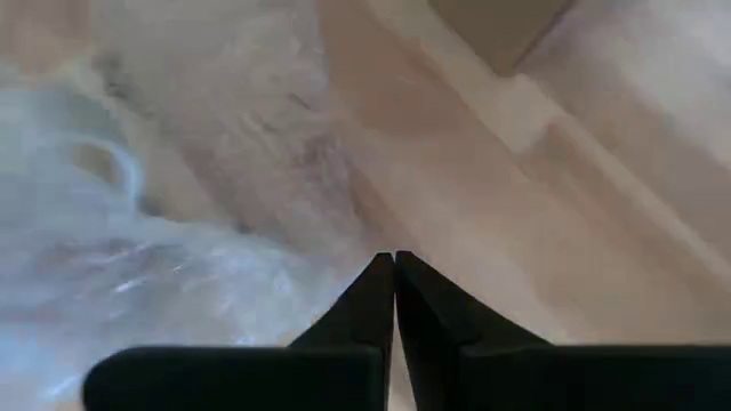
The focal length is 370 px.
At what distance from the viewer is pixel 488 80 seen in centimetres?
19.4

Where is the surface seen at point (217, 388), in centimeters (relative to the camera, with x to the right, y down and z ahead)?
(-1.4, 1.7, 3.4)

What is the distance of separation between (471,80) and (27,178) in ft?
0.737

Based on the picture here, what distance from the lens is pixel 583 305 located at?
0.173 meters

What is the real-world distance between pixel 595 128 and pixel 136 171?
232 mm

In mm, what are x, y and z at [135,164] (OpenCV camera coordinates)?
(-112, -21, 179)

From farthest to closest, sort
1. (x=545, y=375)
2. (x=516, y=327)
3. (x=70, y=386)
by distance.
(x=70, y=386)
(x=516, y=327)
(x=545, y=375)

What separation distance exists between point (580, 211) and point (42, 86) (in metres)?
0.277

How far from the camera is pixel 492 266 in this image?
0.574ft

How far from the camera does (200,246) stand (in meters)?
0.172

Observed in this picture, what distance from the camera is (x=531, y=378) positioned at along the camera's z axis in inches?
1.52

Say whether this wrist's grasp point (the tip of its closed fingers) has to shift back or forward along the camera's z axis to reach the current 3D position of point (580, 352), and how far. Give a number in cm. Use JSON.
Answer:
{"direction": "back", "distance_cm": 7.5}

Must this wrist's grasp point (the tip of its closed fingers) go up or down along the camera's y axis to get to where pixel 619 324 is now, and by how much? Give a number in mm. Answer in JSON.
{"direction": "down", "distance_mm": 37}

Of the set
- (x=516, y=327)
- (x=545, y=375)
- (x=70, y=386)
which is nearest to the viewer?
(x=545, y=375)

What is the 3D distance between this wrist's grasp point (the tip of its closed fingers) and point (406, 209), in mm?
73

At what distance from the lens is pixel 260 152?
18.2 cm

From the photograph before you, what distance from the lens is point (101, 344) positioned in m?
0.163

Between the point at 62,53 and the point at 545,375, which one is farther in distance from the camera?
the point at 62,53

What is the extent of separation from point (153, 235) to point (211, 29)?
112 millimetres

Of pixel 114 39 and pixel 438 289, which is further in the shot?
pixel 114 39

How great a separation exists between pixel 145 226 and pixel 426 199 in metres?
0.134

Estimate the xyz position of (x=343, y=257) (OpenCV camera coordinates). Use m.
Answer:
(-0.010, 0.024, 0.173)

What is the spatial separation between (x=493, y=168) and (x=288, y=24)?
132mm

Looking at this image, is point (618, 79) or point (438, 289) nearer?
point (438, 289)

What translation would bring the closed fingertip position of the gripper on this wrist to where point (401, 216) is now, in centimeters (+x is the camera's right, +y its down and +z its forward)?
(0.7, -1.4, 6.9)

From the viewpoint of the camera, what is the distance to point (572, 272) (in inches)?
6.92

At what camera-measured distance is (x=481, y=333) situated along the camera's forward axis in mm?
60
